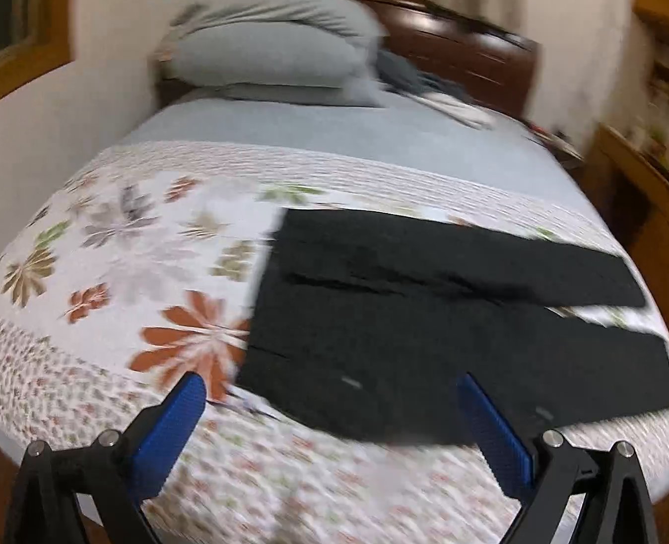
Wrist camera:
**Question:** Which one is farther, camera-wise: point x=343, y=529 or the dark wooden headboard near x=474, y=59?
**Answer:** The dark wooden headboard near x=474, y=59 is farther.

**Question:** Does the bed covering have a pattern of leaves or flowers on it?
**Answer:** Yes, the bed covering has a pattern of leaves and flowers.

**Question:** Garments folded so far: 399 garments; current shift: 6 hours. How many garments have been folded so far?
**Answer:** 399 garments

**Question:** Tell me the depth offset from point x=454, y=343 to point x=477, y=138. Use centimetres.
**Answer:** 66.8 cm, approximately.

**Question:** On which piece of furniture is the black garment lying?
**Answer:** On the bed

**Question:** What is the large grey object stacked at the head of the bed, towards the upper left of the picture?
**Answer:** A pile of pillows

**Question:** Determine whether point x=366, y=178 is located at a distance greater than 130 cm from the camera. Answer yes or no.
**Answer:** No

